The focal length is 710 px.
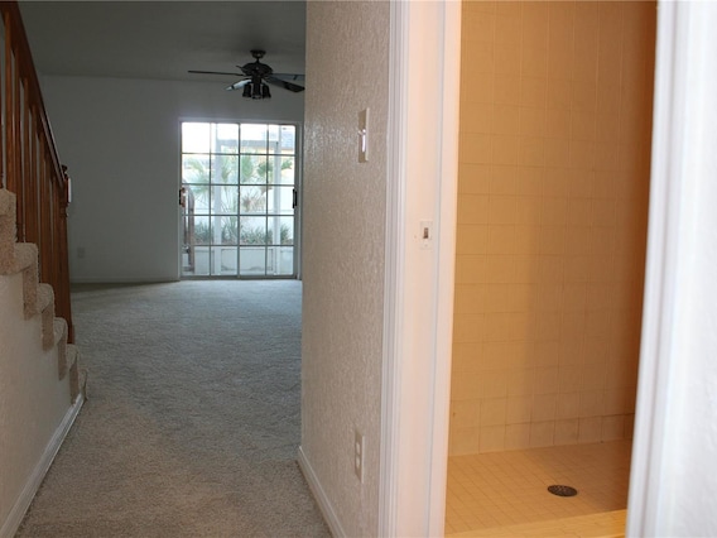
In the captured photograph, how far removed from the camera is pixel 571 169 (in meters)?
2.73

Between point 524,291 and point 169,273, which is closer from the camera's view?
point 524,291

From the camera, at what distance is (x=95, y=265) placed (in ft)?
26.4

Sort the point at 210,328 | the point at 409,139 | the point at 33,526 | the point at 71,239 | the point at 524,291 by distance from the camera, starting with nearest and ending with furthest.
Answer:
the point at 409,139
the point at 33,526
the point at 524,291
the point at 210,328
the point at 71,239

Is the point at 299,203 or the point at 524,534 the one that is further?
the point at 299,203

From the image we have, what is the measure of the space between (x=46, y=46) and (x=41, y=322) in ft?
15.8

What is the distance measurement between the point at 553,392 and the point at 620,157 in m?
0.96

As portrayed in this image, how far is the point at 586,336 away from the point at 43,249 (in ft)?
7.21

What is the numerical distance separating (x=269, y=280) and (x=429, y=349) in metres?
6.79

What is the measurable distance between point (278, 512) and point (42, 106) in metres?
1.81

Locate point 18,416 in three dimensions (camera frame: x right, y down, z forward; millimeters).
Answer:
(-1011, 437, 2121)

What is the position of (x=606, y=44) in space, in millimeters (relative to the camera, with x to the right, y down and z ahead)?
(953, -861, 2729)

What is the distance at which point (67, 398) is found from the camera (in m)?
2.96

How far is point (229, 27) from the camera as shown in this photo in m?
5.60

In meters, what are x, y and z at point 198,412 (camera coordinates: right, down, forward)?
(-0.72, 0.65, 3.21)

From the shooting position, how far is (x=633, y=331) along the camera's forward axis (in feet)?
9.48

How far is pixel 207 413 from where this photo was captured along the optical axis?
10.5 ft

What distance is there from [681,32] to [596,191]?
7.72ft

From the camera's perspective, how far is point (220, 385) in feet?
12.0

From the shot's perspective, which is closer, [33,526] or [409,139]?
[409,139]

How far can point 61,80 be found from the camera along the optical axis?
25.4ft

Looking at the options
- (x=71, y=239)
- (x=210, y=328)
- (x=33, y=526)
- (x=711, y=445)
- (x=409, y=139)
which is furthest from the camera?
(x=71, y=239)

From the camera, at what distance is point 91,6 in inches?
202
